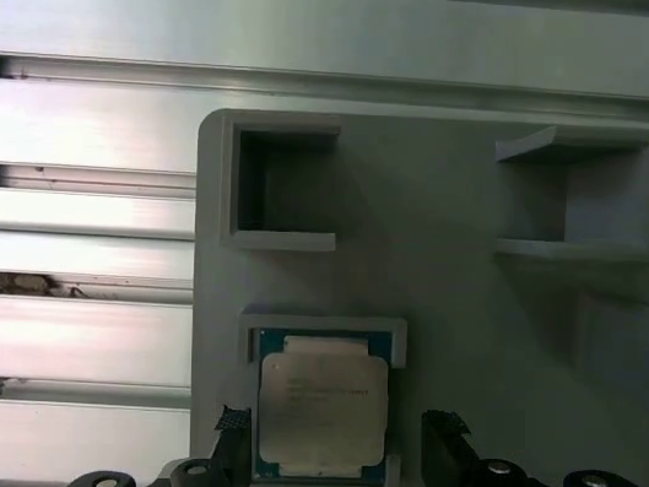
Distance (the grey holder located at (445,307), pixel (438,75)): 86 millimeters.
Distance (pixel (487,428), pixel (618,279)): 74 millimeters.
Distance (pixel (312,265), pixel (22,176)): 113 millimeters.
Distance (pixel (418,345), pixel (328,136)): 84 millimeters.
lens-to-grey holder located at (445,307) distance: 180 millimeters.
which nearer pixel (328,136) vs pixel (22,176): Pixel (328,136).
